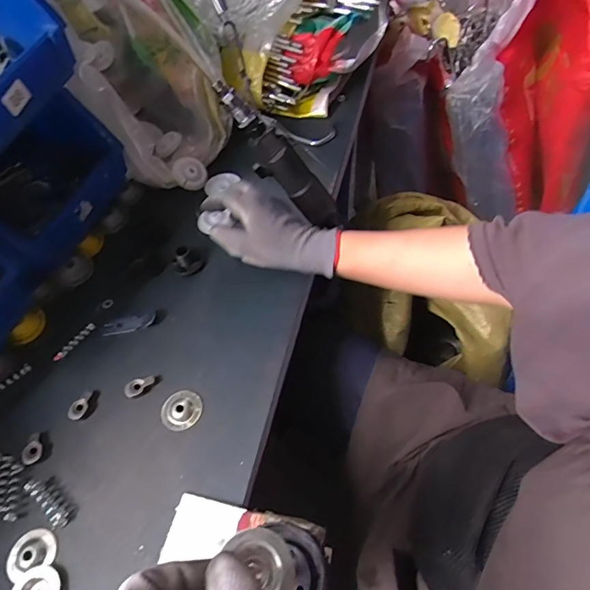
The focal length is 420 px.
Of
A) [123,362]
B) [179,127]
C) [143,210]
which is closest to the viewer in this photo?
[123,362]

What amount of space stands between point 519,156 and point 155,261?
885 millimetres

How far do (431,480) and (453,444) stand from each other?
0.05 metres

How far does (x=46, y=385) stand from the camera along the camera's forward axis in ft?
1.45

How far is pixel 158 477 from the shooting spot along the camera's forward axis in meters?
0.38

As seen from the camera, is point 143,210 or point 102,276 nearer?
point 102,276

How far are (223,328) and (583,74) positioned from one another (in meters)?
0.86

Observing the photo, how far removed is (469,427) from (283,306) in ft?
0.85

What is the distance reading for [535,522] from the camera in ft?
0.90

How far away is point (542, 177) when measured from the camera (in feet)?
3.42

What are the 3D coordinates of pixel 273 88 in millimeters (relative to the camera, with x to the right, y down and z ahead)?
(-33, -314, 634)

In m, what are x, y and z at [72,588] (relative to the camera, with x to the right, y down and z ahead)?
(-0.183, 0.242, 0.343)

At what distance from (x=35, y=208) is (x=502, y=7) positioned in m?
1.01

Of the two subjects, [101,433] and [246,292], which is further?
[246,292]

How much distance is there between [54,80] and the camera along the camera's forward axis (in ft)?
1.40

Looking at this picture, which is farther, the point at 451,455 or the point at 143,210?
the point at 143,210

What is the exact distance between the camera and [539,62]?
0.90 meters

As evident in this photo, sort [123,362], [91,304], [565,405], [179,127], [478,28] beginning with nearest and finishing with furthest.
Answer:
[565,405]
[123,362]
[91,304]
[179,127]
[478,28]

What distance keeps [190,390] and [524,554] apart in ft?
1.01

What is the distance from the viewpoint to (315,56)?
604 millimetres

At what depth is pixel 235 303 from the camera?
0.49m

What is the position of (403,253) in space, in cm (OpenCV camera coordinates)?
(10.8, -4.1, 41.3)

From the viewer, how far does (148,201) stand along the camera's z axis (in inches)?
22.91
